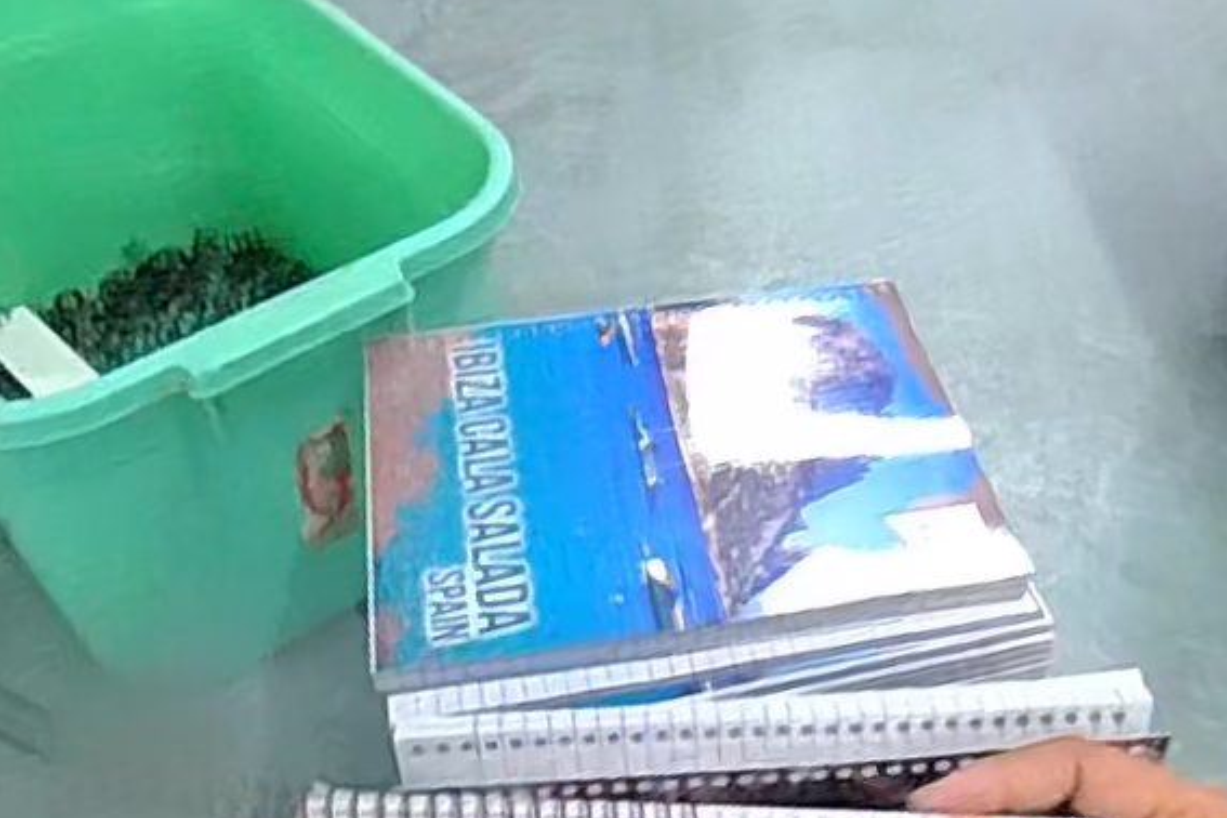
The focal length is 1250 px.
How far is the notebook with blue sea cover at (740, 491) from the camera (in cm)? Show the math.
Edges: (365, 534), (981, 458)
Real span ~ 20.4 cm
Span in pixels = sqrt((981 - 365)**2 + (534 - 458)**2) = 621 px
Depth = focal length * real span / span in pixels = 1250 * 20.4 / 621 = 41.1 cm
